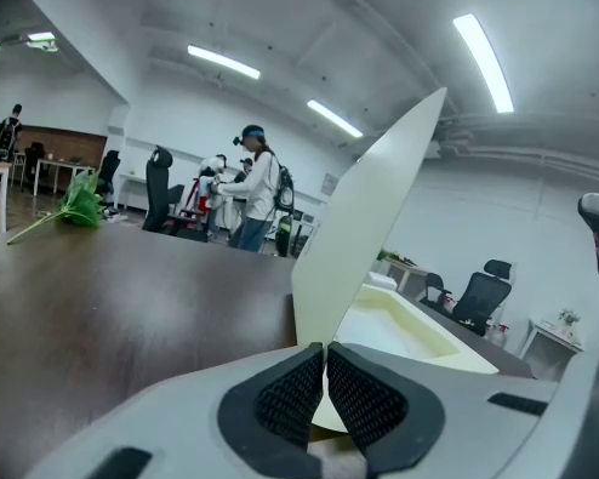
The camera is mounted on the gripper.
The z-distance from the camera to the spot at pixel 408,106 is 2.50 metres.
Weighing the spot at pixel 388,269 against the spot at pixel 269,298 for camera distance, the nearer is the spot at pixel 269,298.
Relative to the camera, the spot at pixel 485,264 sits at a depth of 1.42 metres.
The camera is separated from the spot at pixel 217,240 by 3.32 metres.
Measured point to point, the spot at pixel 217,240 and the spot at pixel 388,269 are 3.33 metres apart.
